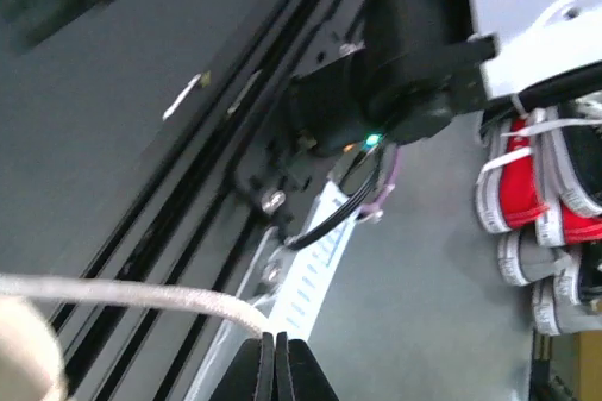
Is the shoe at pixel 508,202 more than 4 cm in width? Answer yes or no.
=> yes
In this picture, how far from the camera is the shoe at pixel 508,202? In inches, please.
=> 21.5 in
